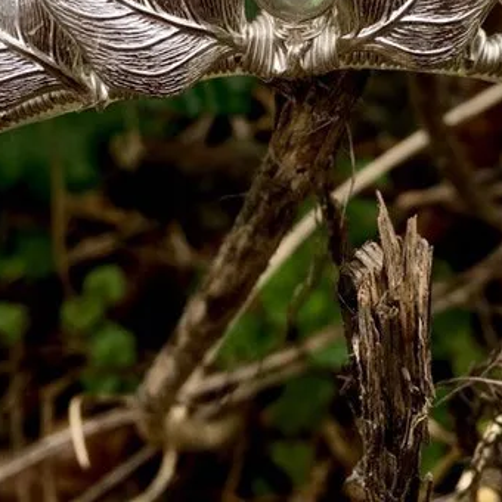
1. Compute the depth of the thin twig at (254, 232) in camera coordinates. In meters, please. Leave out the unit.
0.279
